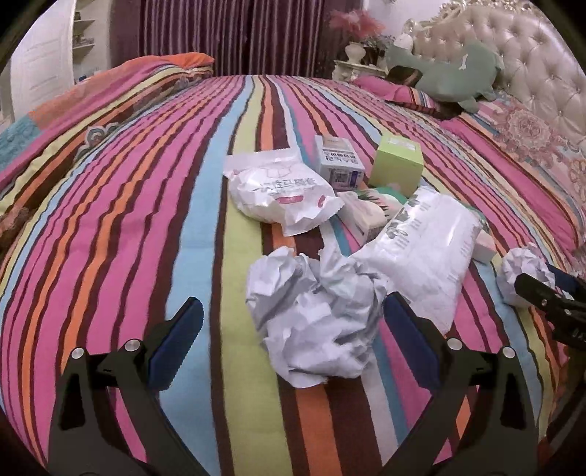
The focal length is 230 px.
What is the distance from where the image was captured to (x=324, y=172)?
21.4 cm

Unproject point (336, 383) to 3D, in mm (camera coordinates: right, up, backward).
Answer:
(24, -80, -105)

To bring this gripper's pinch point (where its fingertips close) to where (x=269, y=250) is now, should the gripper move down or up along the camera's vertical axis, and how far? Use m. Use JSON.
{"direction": "up", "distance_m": 0.025}

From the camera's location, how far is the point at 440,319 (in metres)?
0.13

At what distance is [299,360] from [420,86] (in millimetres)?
1175

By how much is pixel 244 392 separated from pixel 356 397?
0.06 metres

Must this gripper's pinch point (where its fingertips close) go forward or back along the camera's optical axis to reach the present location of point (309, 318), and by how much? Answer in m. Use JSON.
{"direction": "back", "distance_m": 0.040}

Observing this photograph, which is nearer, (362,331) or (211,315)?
(362,331)

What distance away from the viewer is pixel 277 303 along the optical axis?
0.10m

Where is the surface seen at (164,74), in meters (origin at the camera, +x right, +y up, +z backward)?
(-0.430, 0.548, -0.511)

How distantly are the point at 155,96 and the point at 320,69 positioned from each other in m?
2.22

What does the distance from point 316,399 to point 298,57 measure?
2.76 meters

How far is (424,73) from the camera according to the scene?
2.450ft

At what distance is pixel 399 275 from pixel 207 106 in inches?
20.85

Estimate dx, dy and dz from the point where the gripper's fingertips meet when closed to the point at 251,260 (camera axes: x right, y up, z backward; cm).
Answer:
(-3.0, 1.9, -2.9)

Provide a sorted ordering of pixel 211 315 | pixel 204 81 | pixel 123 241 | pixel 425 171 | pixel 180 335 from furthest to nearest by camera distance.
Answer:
pixel 204 81
pixel 425 171
pixel 123 241
pixel 211 315
pixel 180 335

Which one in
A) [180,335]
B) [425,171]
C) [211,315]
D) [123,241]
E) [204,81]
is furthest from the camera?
[204,81]

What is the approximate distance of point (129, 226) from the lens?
0.558 feet

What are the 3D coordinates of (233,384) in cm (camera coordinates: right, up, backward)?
(-3.2, -7.9, -10.0)

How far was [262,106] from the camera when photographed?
445 millimetres

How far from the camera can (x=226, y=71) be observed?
1.91 m

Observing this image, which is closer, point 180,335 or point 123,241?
point 180,335

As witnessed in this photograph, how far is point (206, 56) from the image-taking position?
90.5 cm

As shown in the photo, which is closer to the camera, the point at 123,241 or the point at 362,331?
the point at 362,331

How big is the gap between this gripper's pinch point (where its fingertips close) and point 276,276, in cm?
3.5

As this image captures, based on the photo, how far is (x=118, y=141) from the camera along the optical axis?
306 millimetres

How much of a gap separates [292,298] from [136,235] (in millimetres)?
154
